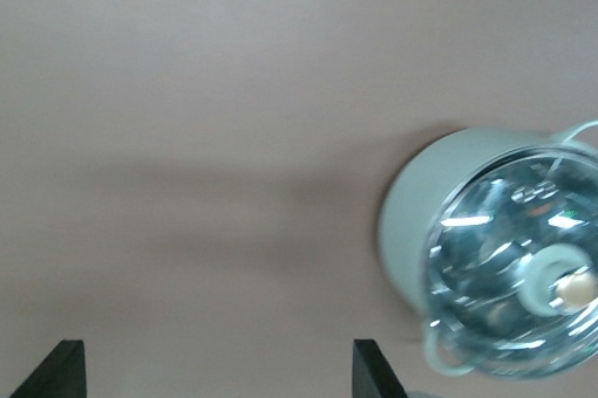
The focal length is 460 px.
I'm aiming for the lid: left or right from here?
It's right for the lid.
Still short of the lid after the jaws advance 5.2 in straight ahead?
yes
